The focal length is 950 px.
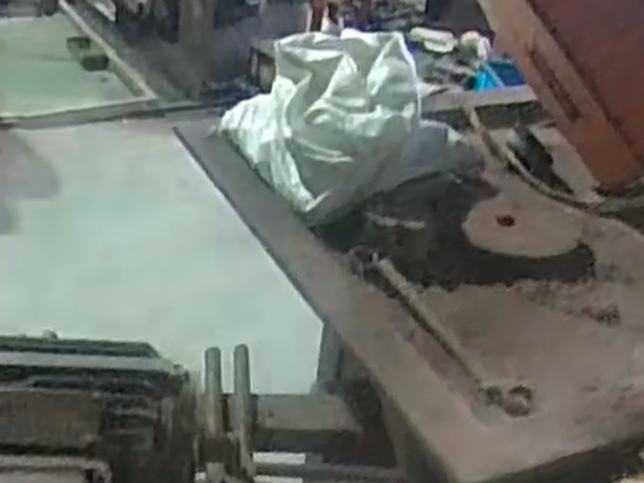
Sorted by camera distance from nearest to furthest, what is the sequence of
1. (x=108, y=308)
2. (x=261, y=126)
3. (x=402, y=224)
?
(x=402, y=224) < (x=261, y=126) < (x=108, y=308)

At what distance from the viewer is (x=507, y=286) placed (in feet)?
3.67

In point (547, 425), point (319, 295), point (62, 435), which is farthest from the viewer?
point (319, 295)

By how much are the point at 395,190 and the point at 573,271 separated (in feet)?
0.77

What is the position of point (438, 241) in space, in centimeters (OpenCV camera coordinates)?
(14.1, 0.0, 116.2)

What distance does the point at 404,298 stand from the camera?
3.473 ft

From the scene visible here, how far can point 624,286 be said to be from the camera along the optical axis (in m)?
1.13

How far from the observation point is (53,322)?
8.257ft

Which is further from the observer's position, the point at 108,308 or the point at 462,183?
the point at 108,308

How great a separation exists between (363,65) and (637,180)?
0.40 meters

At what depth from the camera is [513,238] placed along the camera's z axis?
1174 millimetres

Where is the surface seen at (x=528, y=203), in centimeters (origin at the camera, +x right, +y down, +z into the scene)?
(26.9, -5.0, 124.9)

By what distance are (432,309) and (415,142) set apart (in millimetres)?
265

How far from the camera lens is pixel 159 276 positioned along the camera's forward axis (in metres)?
2.69

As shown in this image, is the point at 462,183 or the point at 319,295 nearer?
the point at 319,295

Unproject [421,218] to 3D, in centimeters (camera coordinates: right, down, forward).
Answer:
(12.1, -2.8, 117.1)

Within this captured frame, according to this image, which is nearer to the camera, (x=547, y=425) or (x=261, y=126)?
(x=547, y=425)

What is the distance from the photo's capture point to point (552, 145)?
4.534 feet

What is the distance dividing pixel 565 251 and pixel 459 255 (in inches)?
5.11

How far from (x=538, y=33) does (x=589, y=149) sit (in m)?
0.17

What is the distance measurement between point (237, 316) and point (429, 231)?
1.43 meters

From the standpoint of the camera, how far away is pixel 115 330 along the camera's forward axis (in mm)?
2482

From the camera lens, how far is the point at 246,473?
90.6 cm
